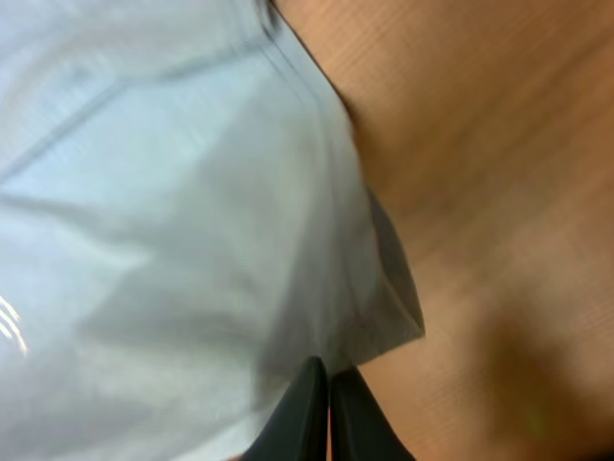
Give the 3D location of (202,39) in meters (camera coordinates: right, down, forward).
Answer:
(-0.047, -0.086, 0.188)

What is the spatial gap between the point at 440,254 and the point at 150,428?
22.7 cm

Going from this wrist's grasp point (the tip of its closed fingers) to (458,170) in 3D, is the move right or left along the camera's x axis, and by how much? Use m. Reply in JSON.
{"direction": "right", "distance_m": 0.066}

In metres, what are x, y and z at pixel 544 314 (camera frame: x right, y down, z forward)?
(0.122, 0.043, 0.207)

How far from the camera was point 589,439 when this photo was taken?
0.23m

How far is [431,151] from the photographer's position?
0.618 feet

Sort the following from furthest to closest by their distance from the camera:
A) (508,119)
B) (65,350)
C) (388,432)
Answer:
(65,350) → (508,119) → (388,432)

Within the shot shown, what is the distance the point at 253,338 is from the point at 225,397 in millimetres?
52

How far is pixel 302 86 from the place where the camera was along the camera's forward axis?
188 mm

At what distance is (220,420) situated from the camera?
0.889 feet

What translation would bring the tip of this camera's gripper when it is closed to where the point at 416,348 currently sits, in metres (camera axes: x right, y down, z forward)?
(0.056, 0.031, 0.132)

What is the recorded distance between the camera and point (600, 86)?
0.545 feet

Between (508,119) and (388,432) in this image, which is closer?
(388,432)

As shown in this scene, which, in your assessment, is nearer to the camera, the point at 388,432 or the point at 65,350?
the point at 388,432

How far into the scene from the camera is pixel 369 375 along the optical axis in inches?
9.41

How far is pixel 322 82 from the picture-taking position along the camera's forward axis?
0.610 feet

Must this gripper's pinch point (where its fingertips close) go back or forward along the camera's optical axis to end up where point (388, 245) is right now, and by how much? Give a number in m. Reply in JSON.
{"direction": "forward", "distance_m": 0.112}

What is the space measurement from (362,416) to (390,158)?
14.6 centimetres

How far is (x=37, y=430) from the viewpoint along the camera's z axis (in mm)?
305

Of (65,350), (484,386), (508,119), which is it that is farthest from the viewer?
(65,350)

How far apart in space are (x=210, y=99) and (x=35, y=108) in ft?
0.31

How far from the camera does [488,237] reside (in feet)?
0.65

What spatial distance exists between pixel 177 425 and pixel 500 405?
0.20 m

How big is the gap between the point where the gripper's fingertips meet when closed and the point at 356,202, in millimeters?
117

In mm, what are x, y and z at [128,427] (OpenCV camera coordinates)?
(-122, 134, 289)

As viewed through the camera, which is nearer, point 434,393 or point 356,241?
point 356,241

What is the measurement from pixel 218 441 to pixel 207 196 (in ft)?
0.55
